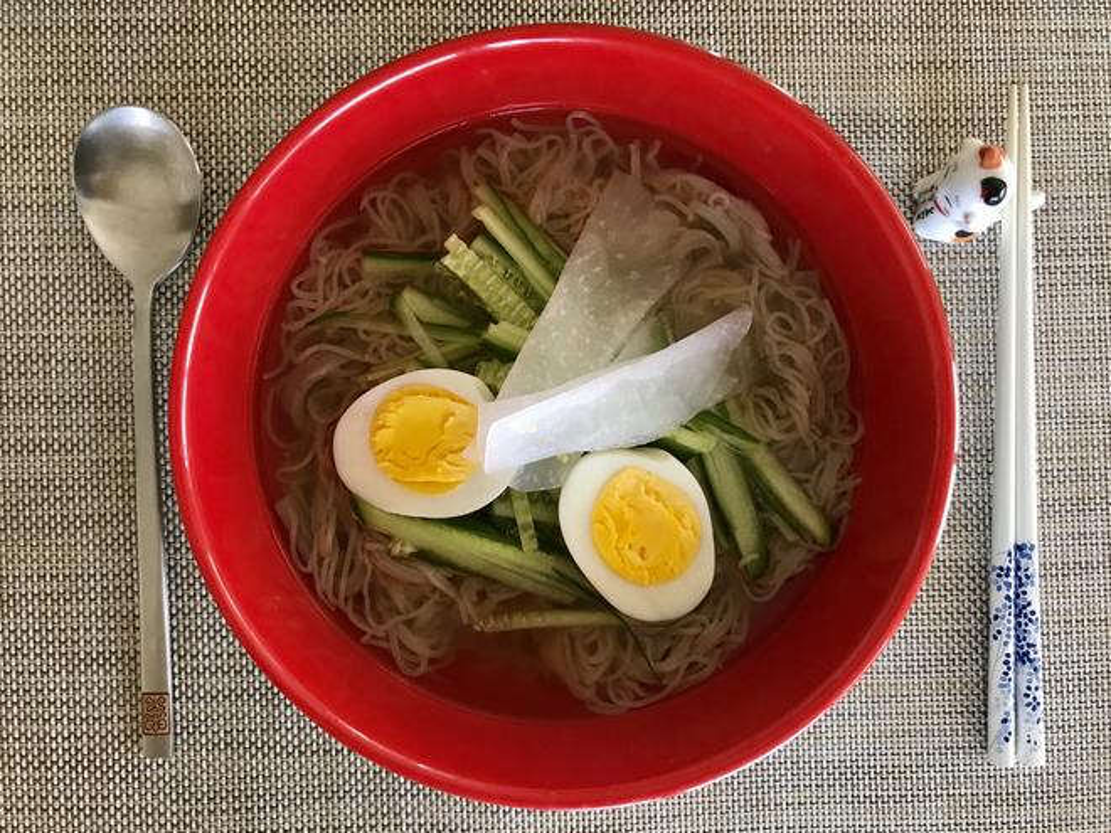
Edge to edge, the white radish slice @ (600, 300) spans 1.1 inches.
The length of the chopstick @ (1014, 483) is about 8.5 inches.
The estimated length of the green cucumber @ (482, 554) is 3.2 inches.
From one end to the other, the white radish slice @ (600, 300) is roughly 4.0 inches.
